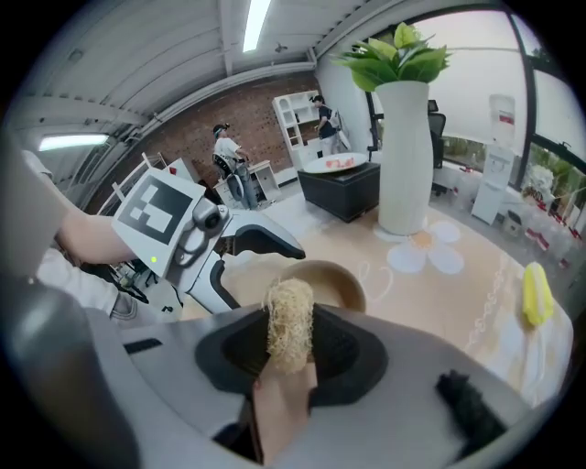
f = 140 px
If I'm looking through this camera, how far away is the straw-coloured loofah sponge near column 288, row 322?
7.8 cm

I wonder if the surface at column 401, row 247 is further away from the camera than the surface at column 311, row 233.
nope

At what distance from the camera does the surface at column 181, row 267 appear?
11.5 cm

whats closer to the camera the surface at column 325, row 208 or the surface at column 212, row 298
the surface at column 212, row 298

